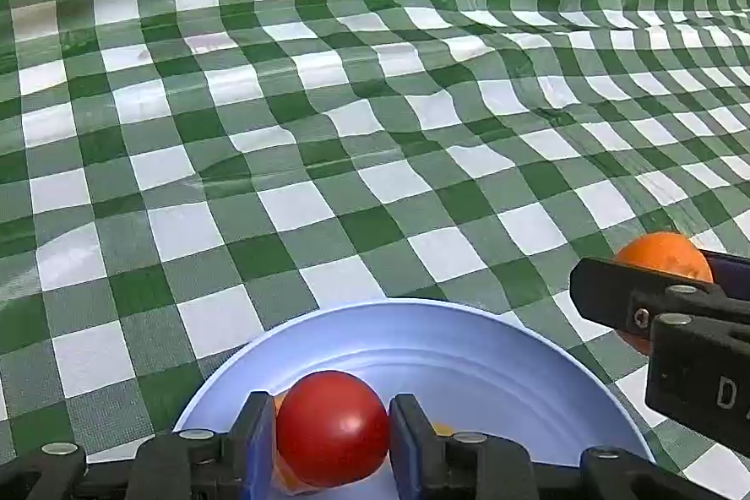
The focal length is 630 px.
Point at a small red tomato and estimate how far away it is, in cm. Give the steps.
Pixel: (332, 430)
Edge pixels: (332, 371), (332, 486)
Span in pixels = 486 - 371 = 115 px
Actual span ≈ 2.8 cm
Distance = focal length · actual span / span in pixels = 630 · 2.8 / 115 = 15.3 cm
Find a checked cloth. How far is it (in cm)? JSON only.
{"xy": [101, 37], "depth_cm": 42.5}
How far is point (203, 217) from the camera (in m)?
0.33
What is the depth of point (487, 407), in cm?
26.6
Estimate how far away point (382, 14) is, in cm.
49.3
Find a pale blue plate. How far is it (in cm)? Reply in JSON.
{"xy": [481, 372], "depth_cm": 27.4}
